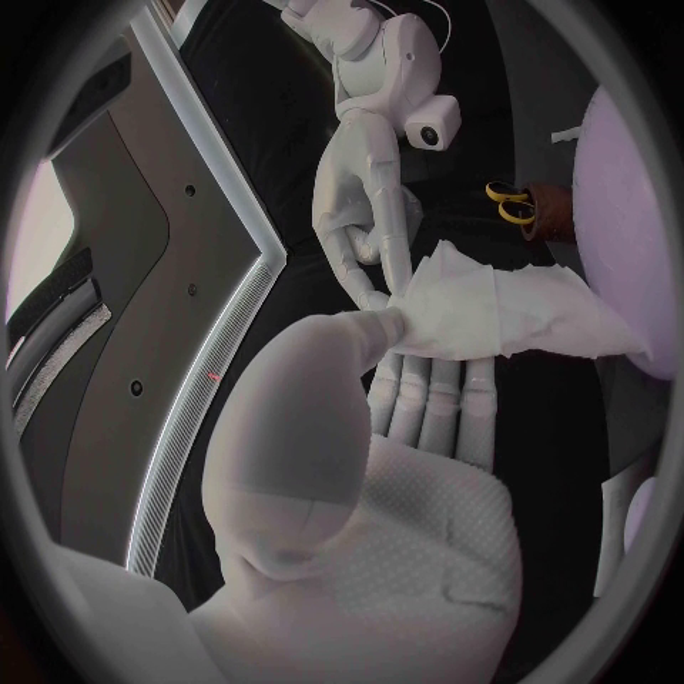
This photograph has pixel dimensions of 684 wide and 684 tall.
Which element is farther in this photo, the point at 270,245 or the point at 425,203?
the point at 270,245

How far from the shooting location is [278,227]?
1476 millimetres

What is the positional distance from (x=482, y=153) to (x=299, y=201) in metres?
1.179

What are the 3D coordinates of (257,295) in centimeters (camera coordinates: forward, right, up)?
(137.8, -66.2, 29.3)

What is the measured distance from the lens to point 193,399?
1.058 m

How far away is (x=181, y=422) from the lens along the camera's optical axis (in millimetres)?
995

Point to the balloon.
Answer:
(634, 230)

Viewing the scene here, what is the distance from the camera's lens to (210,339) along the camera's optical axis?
3.718 feet

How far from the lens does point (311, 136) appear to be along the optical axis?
884 millimetres

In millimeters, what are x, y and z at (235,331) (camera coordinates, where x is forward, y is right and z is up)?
(1268, -777, 71)

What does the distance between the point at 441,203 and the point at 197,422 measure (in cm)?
194.0

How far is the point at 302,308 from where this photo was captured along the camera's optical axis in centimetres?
116.7

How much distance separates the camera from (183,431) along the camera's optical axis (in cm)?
100.0

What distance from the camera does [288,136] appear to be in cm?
91.7

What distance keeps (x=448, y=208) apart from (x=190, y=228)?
161.5 centimetres

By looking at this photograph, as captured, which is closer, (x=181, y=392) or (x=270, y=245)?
(x=181, y=392)

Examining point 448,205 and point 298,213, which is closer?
point 448,205

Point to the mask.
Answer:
[500, 315]

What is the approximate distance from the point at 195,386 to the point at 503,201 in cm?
157.3
